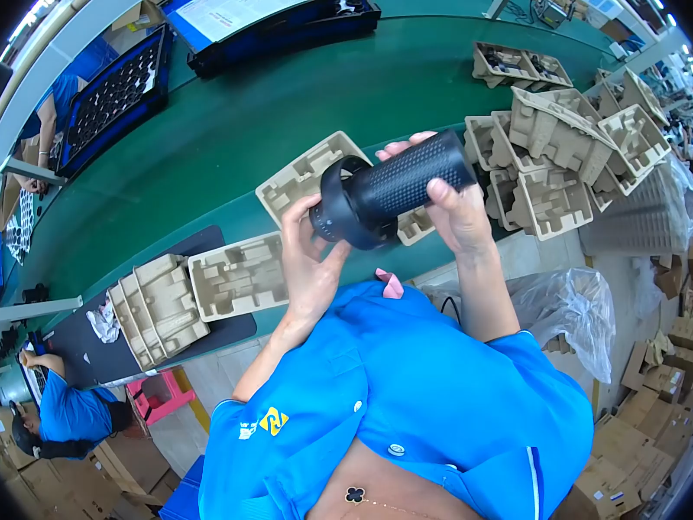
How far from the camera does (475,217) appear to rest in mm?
224

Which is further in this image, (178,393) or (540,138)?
(178,393)

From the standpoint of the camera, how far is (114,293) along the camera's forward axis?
45.9 cm

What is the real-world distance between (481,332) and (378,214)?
0.21 m

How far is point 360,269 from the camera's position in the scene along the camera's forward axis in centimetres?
62.5

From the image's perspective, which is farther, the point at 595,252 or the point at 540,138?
the point at 595,252

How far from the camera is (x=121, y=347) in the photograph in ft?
2.00

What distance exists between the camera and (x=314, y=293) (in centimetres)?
28.6

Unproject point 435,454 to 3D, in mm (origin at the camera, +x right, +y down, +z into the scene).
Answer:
(58, 127, 133)

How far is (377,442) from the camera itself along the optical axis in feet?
0.49

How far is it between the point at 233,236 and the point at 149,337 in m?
0.33

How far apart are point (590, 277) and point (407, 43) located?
929 millimetres

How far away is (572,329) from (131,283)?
1.07 meters

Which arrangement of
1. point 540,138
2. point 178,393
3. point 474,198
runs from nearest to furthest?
point 474,198 → point 540,138 → point 178,393

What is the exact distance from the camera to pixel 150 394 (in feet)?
4.39

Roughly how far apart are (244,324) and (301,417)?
460mm

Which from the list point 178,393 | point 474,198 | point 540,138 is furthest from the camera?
point 178,393

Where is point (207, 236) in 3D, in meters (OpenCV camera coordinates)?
(-0.355, -0.062, 0.611)

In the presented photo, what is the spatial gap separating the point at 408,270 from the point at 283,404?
504 millimetres

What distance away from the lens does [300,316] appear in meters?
0.29

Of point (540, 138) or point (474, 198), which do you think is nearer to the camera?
point (474, 198)

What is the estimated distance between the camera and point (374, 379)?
197 millimetres

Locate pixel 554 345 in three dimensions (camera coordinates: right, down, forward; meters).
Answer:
(0.649, 0.264, 0.609)
